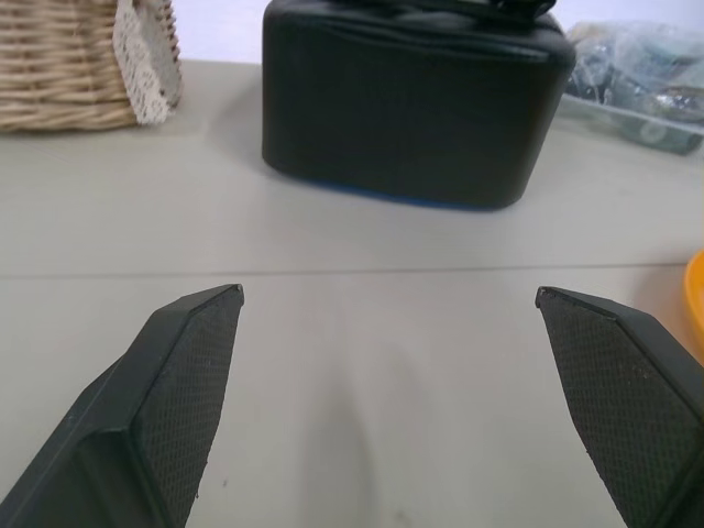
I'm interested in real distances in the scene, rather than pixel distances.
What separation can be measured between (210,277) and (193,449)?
155mm

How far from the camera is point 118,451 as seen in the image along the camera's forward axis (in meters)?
0.055

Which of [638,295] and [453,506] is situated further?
[638,295]

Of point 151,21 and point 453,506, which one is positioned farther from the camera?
point 151,21

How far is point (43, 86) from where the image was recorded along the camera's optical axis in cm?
29.8

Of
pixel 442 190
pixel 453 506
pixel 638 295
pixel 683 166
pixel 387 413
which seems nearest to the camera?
pixel 453 506

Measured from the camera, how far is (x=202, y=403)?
0.249 feet

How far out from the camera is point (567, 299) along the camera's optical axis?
0.297 ft

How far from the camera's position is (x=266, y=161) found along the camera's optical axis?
0.303m

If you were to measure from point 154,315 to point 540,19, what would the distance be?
1.023 feet

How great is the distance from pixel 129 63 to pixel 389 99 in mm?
193

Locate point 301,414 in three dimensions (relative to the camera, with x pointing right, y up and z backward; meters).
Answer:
(-0.019, -0.055, -0.161)

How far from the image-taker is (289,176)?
0.313m

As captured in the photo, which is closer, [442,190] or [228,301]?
[228,301]

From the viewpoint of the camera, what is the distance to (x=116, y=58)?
0.309 meters

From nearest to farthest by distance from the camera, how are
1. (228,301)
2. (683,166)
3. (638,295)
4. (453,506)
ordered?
(228,301) → (453,506) → (638,295) → (683,166)

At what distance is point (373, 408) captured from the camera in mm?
166

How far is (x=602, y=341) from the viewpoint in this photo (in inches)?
3.01

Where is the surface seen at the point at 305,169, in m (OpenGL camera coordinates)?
(-0.032, 0.066, -0.297)

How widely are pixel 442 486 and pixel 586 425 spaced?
0.074 meters

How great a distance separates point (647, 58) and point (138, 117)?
504 mm

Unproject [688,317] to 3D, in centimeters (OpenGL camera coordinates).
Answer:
(14.9, -2.3, -19.1)
